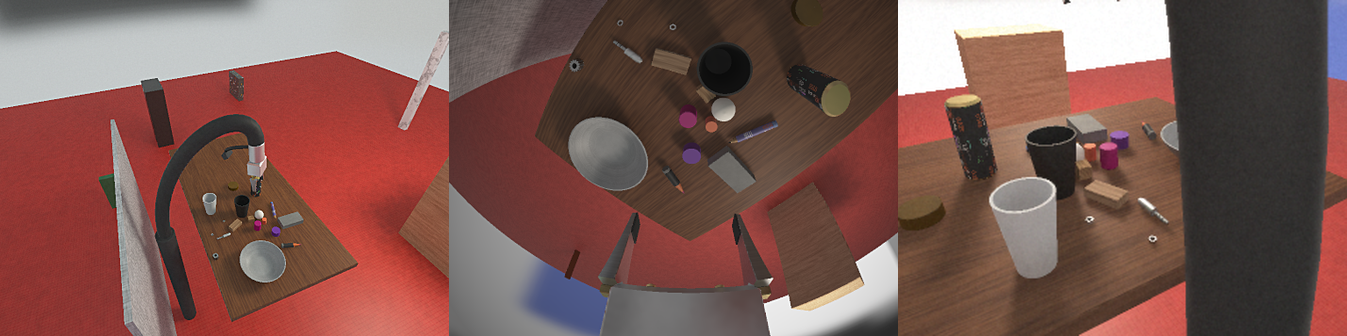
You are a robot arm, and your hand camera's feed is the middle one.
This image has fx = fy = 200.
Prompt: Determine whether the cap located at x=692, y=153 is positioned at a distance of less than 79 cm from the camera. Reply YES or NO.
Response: YES

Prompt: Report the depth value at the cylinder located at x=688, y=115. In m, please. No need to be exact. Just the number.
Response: 0.34

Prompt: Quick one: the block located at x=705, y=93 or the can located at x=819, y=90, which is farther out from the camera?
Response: block

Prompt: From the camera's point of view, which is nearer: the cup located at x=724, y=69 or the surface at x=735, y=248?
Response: cup located at x=724, y=69

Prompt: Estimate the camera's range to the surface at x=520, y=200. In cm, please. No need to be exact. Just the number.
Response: 213

